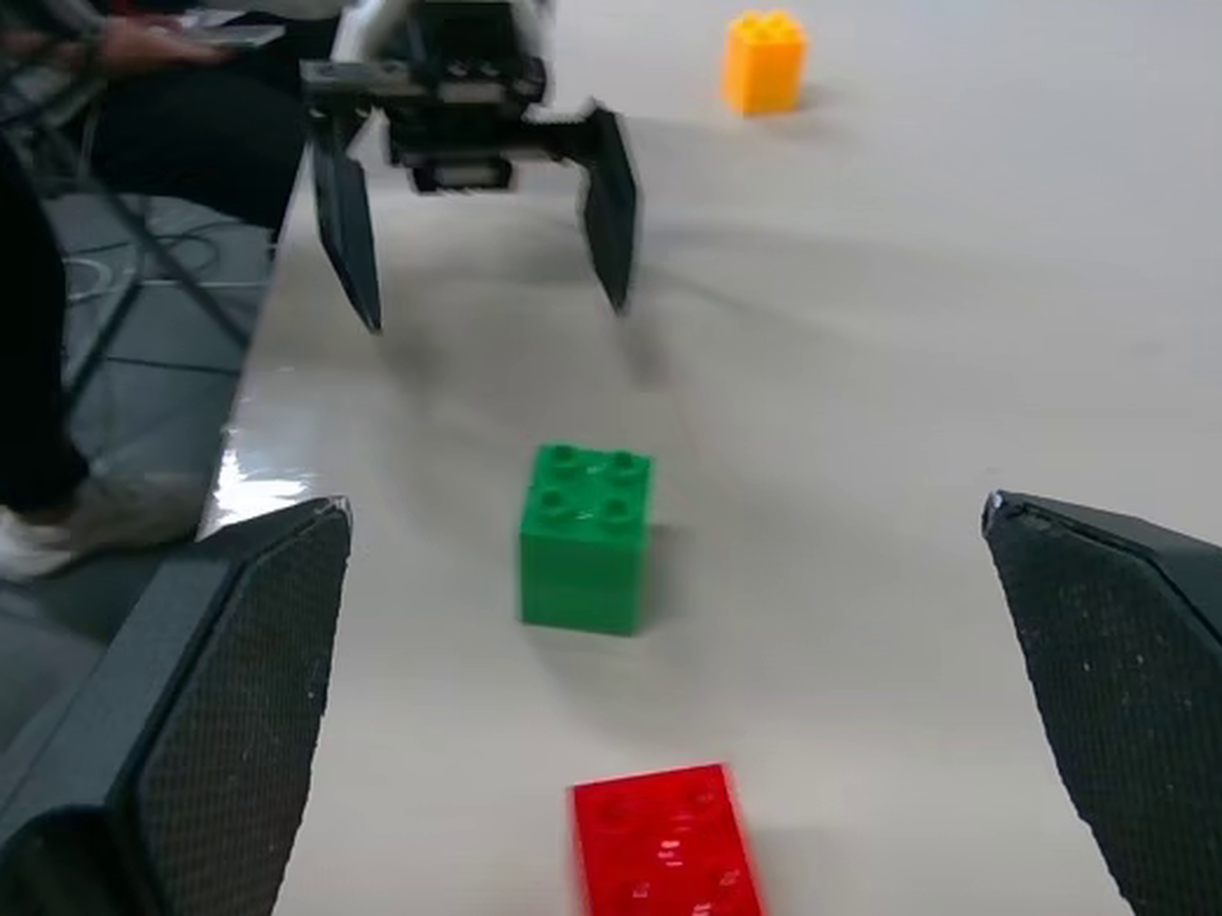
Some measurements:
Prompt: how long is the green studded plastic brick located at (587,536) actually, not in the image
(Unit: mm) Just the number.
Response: 46

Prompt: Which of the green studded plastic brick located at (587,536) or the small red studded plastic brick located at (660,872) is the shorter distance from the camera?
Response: small red studded plastic brick

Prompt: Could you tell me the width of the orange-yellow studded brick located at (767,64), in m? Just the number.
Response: 0.041

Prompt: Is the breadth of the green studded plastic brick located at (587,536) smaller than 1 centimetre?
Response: No

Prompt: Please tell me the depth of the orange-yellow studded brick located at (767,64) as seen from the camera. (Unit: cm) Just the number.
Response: 45.1

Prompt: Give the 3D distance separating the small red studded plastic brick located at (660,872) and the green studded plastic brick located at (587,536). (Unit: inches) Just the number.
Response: 3.1

